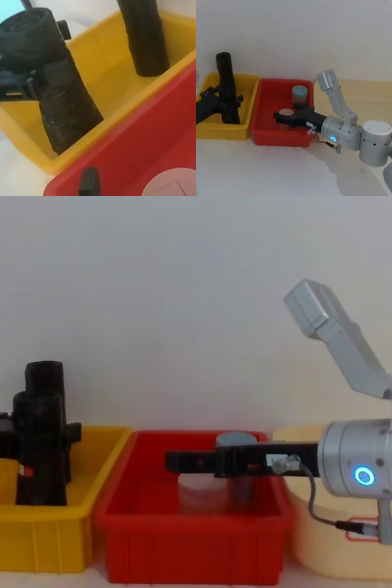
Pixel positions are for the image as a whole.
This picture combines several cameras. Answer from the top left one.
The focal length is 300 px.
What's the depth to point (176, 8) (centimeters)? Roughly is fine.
37 centimeters from the camera.

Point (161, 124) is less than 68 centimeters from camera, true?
Yes.

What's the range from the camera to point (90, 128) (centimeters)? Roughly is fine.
30 centimeters from the camera.

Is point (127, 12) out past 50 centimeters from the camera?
No.

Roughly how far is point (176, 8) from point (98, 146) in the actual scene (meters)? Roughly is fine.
Around 0.22 meters.

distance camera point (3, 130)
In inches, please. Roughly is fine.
Approximately 12 inches.

